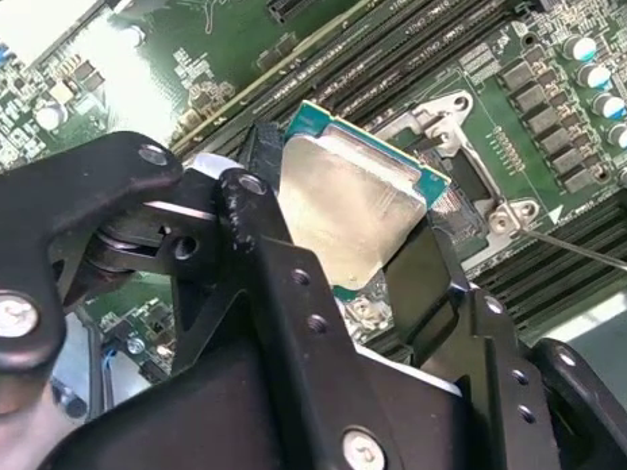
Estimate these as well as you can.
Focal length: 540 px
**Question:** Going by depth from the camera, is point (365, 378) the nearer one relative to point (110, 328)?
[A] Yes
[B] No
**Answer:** A

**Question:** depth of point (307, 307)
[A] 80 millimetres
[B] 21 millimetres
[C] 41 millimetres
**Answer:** A

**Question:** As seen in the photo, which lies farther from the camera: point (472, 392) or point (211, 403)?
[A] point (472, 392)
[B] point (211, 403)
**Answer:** A

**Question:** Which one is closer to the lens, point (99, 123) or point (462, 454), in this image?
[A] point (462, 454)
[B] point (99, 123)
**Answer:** A

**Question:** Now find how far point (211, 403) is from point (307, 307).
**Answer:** 21 millimetres.

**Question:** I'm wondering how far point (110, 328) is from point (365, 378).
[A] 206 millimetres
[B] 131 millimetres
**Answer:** A

